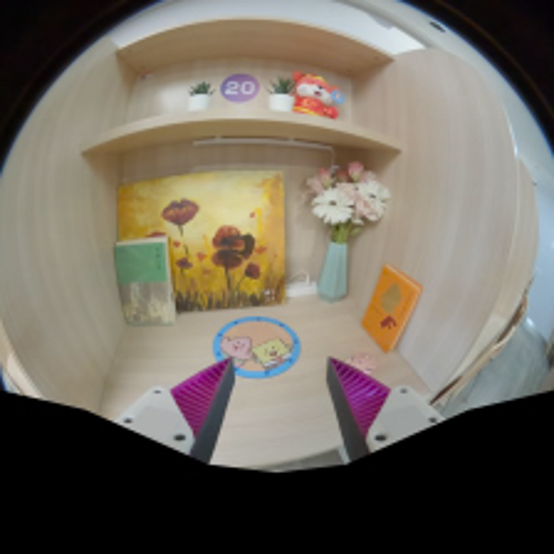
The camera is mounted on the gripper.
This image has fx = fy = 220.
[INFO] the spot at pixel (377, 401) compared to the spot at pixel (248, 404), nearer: The spot at pixel (377, 401).
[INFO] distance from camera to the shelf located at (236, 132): 430 mm.
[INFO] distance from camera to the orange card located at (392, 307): 470 mm.
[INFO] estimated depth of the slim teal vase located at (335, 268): 626 mm.
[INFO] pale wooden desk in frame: Yes.
